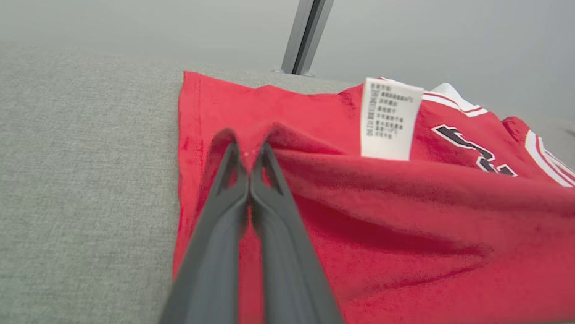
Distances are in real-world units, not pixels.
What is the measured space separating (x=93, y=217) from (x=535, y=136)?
435 millimetres

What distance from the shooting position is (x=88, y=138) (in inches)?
7.87

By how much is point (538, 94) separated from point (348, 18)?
0.623 metres

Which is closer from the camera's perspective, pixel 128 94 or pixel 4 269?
pixel 4 269

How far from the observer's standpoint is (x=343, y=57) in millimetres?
695

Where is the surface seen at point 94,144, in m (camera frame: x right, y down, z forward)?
(-0.133, -0.011, 0.197)

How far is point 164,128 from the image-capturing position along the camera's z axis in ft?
0.749

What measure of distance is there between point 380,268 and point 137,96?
23.1cm

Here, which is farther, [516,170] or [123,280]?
[516,170]

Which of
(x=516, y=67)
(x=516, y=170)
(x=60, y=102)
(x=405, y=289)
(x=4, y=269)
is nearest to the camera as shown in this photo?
(x=4, y=269)

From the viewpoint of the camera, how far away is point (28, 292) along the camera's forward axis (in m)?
0.126

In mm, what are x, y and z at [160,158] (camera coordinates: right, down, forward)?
(-87, -2, 203)

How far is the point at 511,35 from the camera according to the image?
72.9 cm

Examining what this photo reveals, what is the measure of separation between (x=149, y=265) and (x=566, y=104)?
1184 mm

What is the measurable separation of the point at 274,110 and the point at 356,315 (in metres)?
0.179

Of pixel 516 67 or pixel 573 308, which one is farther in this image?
pixel 516 67

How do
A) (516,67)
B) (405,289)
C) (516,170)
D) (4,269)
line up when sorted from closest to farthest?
1. (4,269)
2. (405,289)
3. (516,170)
4. (516,67)

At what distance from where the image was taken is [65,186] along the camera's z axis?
16.8cm

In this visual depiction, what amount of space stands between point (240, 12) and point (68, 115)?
45.1cm

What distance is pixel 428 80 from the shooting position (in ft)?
2.537

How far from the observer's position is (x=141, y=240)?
15.8cm

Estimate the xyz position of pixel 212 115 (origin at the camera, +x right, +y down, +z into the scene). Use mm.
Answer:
(-63, -39, 249)

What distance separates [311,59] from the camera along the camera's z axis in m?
0.687
